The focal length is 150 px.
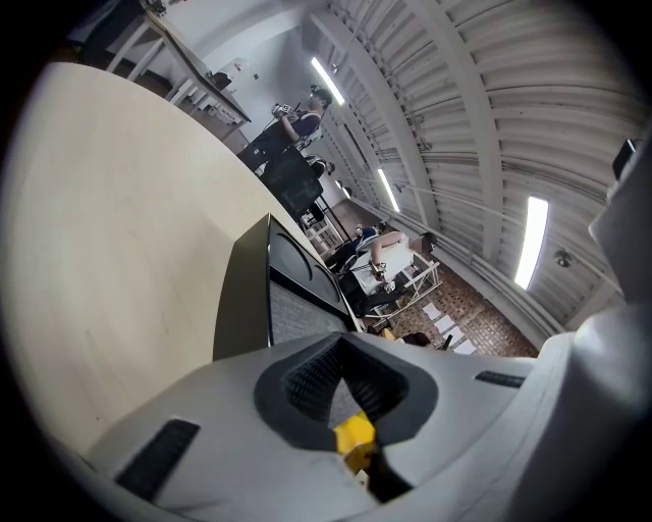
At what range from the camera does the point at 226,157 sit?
344 mm

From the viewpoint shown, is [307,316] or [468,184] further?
[468,184]

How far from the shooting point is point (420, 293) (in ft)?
9.08

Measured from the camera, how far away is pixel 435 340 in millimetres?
2075

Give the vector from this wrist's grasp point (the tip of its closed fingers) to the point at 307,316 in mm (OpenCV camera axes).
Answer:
(-44, 20, 62)

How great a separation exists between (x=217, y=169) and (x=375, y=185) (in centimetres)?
459.5

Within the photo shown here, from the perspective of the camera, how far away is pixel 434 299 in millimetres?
2549

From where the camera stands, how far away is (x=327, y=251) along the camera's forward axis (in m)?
3.08

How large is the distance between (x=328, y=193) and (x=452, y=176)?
343.9 cm

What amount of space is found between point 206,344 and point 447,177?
3163mm

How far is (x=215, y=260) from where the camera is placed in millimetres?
164

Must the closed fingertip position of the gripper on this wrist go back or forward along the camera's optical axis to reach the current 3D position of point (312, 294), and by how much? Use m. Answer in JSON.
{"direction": "forward", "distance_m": 0.082}

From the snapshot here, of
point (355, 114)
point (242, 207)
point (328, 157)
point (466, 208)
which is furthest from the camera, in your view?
point (328, 157)

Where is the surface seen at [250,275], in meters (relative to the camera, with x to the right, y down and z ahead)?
(-0.083, 0.020, 0.132)

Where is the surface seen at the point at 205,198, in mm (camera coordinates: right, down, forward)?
(-215, -92, 195)

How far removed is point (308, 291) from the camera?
0.18m

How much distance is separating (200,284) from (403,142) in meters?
3.13

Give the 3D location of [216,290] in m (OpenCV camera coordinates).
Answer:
(-0.136, 0.040, 0.143)

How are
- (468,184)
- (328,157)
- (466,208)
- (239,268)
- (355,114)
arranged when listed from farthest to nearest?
(328,157), (355,114), (466,208), (468,184), (239,268)

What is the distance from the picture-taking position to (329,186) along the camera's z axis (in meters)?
4.48

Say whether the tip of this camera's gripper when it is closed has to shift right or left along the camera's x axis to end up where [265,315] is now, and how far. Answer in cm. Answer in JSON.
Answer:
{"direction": "left", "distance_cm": 5.7}

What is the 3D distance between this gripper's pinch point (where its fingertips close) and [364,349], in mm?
33

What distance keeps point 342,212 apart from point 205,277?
485.3 cm

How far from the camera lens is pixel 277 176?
0.91m

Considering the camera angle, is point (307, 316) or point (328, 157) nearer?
point (307, 316)

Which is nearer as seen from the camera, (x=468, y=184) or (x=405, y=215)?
(x=468, y=184)

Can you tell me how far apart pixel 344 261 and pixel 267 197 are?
2.13 metres
